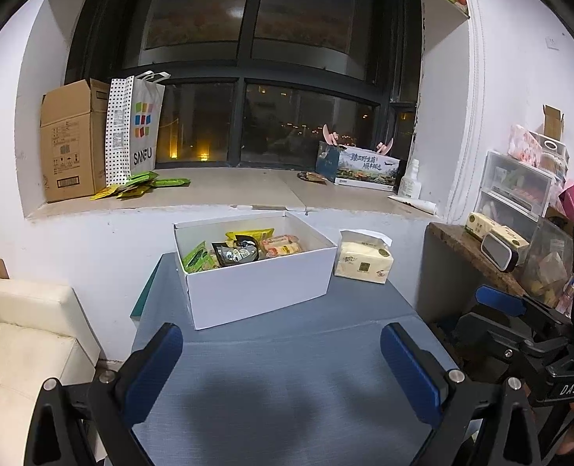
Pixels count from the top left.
Query: How do the SANFU bag @ (136, 129) and the cluttered side shelf @ (460, 245) compare, which is closer to the camera?
Result: That would be the cluttered side shelf.
Query: Guess how far the white cardboard box @ (264, 285) is from the lens.
Result: Close to 40.4 centimetres.
Query: Depth reading at the printed box @ (362, 166)?
Result: Around 93.8 centimetres.
Query: Which of the tissue pack @ (364, 259) and the spot at pixel (372, 384) is at the front, depth-wise?
Result: That's the spot at pixel (372, 384).
Query: What is the distance between the camera and the spot at pixel (267, 325)?
Result: Approximately 41.0 centimetres.
Query: how much further back is the spot at pixel (283, 353) compared to the spot at pixel (341, 383)
Result: The spot at pixel (283, 353) is farther by 4.7 centimetres.
Query: distance the blue-grey table @ (287, 375) and the tissue pack @ (364, 259)
Result: My estimate is 32.9 centimetres.
Query: So is the blue-grey table @ (287, 375) further from the camera than 50 centimetres, would you say?
Result: No.
